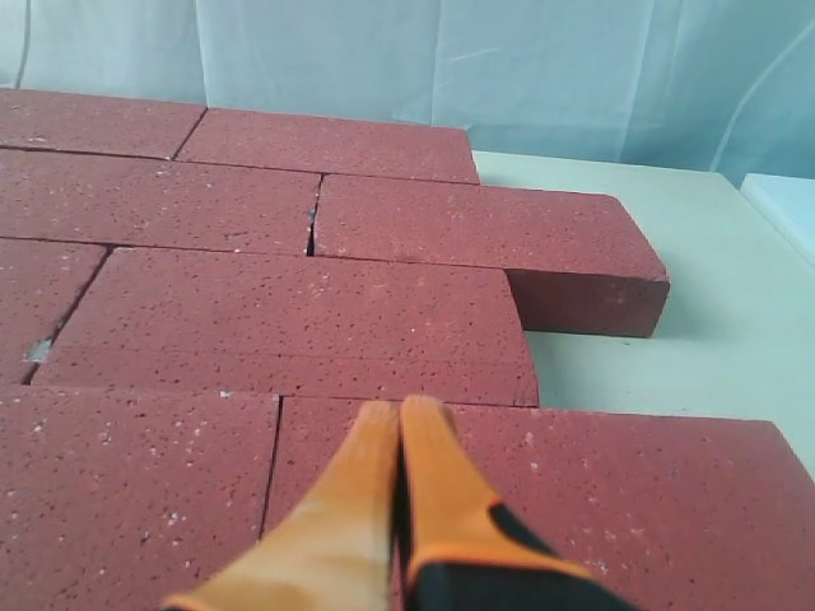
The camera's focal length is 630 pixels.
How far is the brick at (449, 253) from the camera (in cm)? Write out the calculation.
True size: about 22.9 cm
Endpoints: (316, 243), (664, 270)
Size in pixels = sqrt((664 - 316)^2 + (270 - 243)^2) = 349 px
Distance from the camera = focal length * true size / size in pixels = 630 * 22.9 / 349 = 41.3 cm
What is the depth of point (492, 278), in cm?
39.0
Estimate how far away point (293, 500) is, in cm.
24.8
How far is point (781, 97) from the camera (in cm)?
67.2
